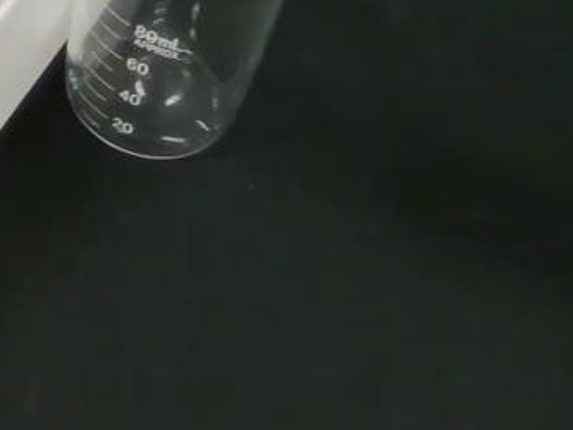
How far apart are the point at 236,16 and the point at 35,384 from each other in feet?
0.323

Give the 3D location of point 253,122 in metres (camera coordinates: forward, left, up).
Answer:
(0.303, 0.009, 0.027)

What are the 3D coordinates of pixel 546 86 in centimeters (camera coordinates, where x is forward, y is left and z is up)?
(34.6, -8.5, 4.2)

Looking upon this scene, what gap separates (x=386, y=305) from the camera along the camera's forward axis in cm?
28.5

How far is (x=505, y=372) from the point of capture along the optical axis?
285 millimetres

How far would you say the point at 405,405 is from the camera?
27.1 cm

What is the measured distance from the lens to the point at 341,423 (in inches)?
10.35

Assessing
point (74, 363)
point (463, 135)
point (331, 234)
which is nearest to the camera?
point (74, 363)

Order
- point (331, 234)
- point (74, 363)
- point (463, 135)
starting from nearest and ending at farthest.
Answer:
point (74, 363) < point (331, 234) < point (463, 135)

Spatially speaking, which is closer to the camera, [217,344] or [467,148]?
[217,344]

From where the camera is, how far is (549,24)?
363mm

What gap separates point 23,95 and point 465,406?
0.141 m

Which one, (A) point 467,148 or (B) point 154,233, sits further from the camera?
(A) point 467,148

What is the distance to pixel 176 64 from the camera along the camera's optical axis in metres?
0.259

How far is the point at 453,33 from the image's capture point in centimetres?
34.7

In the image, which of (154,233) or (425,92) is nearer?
(154,233)

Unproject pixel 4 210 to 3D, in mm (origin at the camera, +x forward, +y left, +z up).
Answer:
(266, 72, 1)

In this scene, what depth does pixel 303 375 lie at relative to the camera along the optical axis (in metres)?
0.267

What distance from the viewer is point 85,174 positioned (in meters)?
0.278

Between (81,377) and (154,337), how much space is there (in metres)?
0.021

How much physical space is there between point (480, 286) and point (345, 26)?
0.096m

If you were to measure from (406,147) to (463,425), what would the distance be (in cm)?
8.6

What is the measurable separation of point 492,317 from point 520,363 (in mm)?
15
